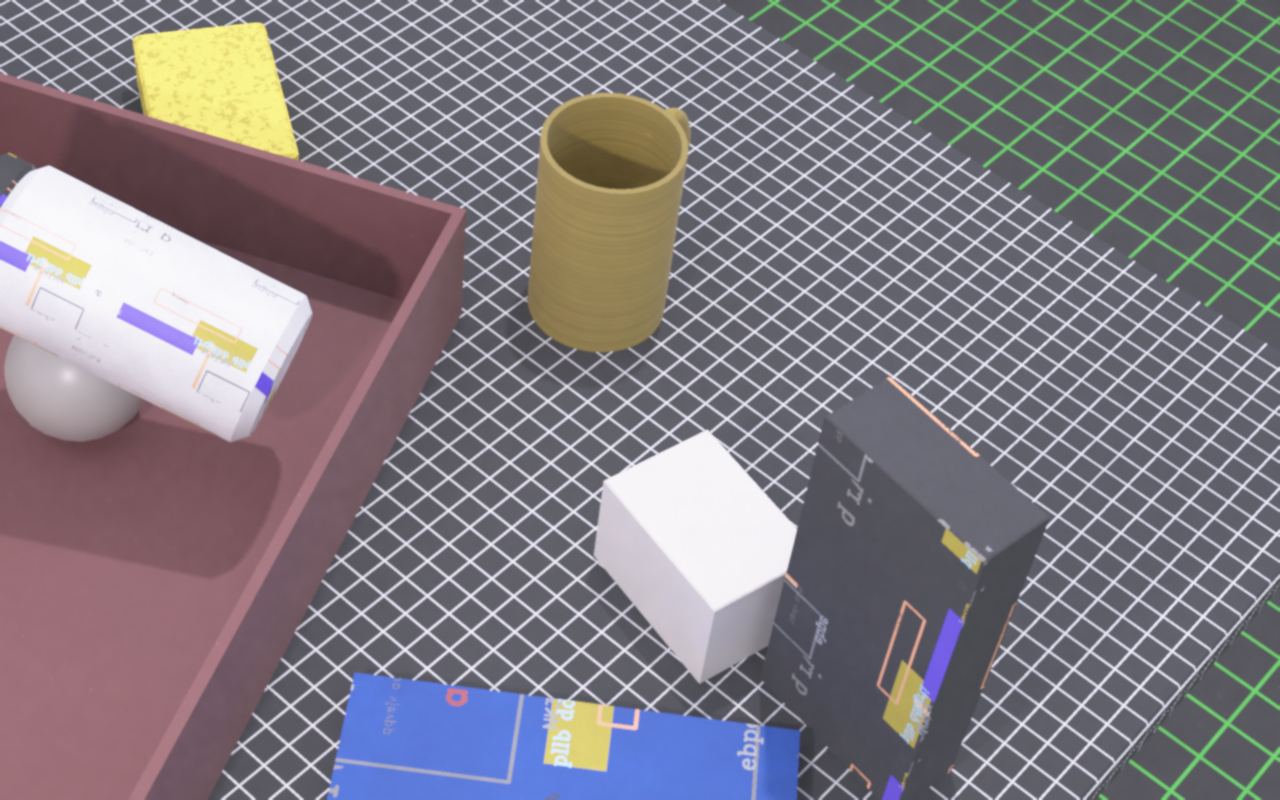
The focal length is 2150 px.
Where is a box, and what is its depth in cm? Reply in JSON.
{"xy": [897, 590], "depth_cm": 85.3}
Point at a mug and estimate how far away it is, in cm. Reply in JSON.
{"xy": [604, 231], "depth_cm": 103.4}
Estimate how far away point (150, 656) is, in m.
0.951
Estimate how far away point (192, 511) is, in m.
1.005
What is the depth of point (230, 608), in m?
0.971
